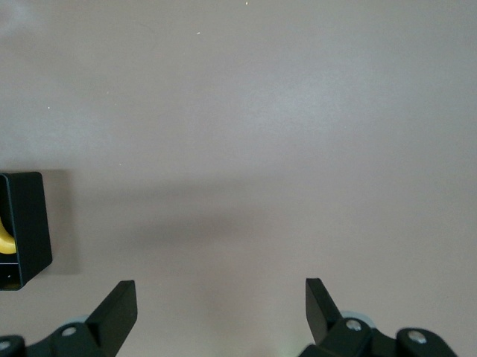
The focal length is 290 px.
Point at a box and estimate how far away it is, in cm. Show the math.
Position in the image: (26, 224)
Opposite edges: (26, 172), (26, 282)
Span in the image = 282 - 172 = 110 px
Real span ≈ 22.9 cm
Distance from the camera = focal length × real span / span in the image = 290 × 22.9 / 110 = 60.4 cm
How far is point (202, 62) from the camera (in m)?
0.593
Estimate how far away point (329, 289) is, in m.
0.649
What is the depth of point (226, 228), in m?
0.642
